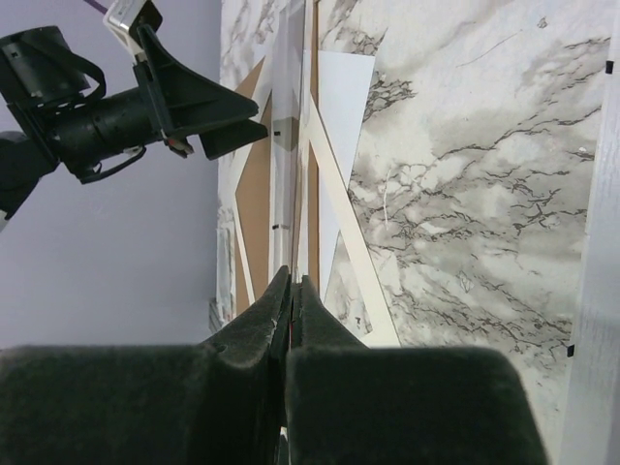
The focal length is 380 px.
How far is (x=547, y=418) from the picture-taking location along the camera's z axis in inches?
6.41

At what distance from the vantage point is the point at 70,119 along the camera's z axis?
36.0 centimetres

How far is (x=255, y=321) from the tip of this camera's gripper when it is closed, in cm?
5.3

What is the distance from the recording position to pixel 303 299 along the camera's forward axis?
0.115m

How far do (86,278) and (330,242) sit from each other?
605 mm

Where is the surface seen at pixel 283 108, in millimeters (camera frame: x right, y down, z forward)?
(-31, -134, 400)

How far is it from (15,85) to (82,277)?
0.476m

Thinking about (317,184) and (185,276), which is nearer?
(317,184)

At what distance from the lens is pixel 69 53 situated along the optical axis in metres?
0.349

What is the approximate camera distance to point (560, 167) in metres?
0.155

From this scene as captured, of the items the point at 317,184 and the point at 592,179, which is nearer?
the point at 592,179

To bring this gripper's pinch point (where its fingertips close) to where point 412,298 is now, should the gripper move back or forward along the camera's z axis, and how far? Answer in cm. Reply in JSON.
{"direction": "forward", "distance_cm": 9.1}

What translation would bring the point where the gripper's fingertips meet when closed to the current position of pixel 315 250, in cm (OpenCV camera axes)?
(0.8, -0.5, 20.9)

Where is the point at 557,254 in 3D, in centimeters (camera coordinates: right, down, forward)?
(10.2, 0.8, 15.7)

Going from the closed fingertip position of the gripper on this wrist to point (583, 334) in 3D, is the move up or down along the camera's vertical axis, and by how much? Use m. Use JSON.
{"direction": "down", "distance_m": 0.020}

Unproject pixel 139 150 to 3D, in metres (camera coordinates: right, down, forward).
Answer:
(-0.181, -0.088, 0.394)

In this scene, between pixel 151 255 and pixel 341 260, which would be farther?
pixel 151 255

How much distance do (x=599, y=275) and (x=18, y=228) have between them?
815mm

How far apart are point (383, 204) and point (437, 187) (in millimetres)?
53

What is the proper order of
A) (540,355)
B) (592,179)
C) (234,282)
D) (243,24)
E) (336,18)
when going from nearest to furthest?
1. (592,179)
2. (540,355)
3. (336,18)
4. (243,24)
5. (234,282)

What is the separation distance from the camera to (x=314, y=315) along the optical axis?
10.1 centimetres

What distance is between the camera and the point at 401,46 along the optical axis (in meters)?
0.241

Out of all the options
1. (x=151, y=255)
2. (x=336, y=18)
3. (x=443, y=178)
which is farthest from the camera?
(x=151, y=255)

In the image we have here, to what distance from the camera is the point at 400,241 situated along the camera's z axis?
24.9 cm

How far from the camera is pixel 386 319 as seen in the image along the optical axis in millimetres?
265

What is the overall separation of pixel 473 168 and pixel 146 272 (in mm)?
724

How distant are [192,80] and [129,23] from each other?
0.091 metres
